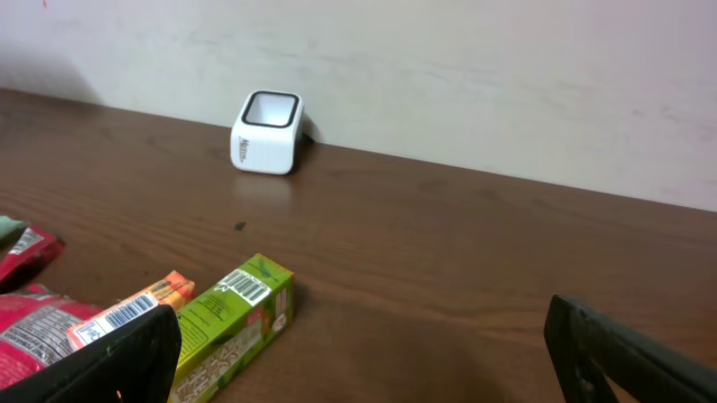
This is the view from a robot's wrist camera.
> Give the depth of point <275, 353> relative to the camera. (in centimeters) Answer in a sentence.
Point <275, 353> lies at roughly 27.1 centimeters from the camera.
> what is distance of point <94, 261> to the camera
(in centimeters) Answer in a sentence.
Point <94, 261> has a depth from the camera of 33.1 centimeters.
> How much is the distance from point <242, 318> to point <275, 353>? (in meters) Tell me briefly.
Straight-line distance, point <242, 318> to point <275, 353>: 0.057 meters.
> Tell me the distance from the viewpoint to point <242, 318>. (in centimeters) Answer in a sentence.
The camera sees point <242, 318> at a depth of 23.1 centimeters.
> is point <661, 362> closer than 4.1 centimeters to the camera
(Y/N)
N
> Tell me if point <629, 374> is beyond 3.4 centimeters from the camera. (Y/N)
Y
